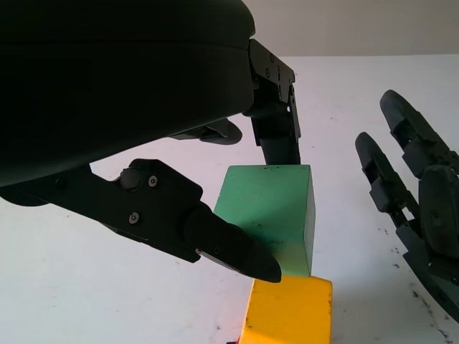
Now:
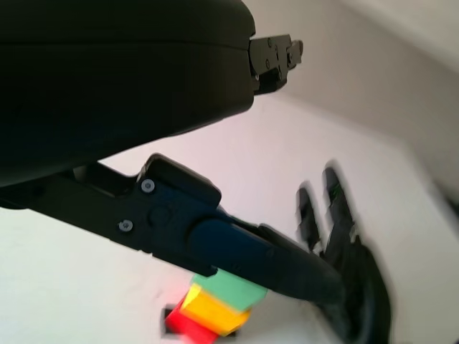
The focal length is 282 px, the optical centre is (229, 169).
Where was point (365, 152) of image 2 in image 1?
[447, 65]
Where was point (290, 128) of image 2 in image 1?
[334, 75]
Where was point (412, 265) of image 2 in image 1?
out of view
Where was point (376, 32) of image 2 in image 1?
out of view
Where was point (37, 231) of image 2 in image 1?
[69, 287]
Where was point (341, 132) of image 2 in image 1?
[404, 54]
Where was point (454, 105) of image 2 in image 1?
out of view
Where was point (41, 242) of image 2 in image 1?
[76, 299]
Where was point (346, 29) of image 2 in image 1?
out of view
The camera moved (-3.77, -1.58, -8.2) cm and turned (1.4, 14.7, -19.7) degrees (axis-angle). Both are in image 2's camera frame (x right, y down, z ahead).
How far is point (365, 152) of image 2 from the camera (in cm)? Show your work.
Same point in image 1: (447, 65)
Lens distortion: small
Without the rotation = (447, 65) rotated by (-1.4, -14.7, 19.7) degrees = (366, 143)
Shift in y = 143 - 152 = -9 px, too small to triangulate
Estimated depth ≈ 80.5 cm
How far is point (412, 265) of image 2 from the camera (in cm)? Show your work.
Same point in image 1: out of view, so can't triangulate
Estimated depth ≈ 59.2 cm
